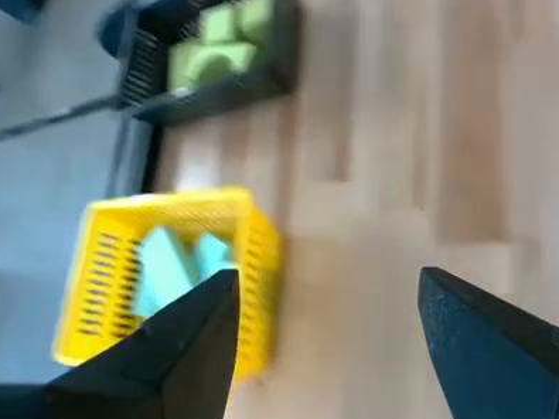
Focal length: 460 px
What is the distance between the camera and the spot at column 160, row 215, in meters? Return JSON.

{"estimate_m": 0.325}

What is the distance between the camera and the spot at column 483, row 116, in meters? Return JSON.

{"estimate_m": 0.255}

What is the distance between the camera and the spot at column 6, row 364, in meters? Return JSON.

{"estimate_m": 2.016}

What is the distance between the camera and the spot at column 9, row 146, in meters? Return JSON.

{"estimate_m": 2.681}

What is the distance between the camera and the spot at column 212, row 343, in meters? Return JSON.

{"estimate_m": 0.081}

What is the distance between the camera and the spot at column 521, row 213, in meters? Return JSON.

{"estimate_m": 0.229}

